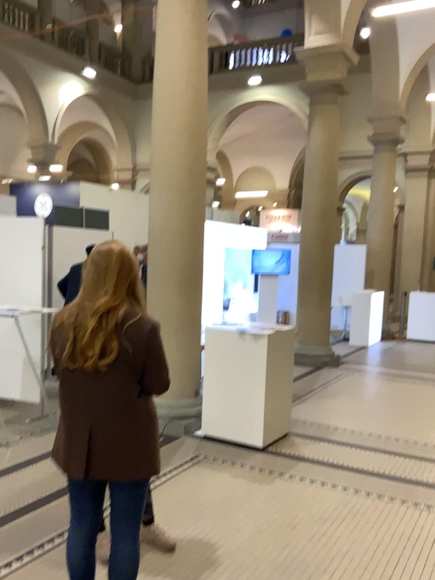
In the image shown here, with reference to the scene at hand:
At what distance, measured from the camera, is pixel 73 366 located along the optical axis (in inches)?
89.8

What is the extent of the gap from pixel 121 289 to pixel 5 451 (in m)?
3.20

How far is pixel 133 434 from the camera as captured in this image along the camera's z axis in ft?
7.57

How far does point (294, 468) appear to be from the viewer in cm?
462

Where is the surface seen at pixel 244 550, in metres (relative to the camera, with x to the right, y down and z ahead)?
(0.15, 1.44, 3.30)

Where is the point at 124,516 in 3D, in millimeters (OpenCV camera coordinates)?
(-366, 896, 2355)

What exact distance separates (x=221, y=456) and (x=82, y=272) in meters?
2.88

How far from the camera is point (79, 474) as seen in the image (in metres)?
2.30

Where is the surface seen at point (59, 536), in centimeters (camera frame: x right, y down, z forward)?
(-90, 140, 336)

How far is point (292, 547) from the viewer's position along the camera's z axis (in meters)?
3.36

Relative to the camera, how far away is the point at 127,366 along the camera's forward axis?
2.25 metres

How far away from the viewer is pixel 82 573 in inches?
94.1

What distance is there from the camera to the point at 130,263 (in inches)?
93.0

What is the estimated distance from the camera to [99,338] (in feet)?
7.32
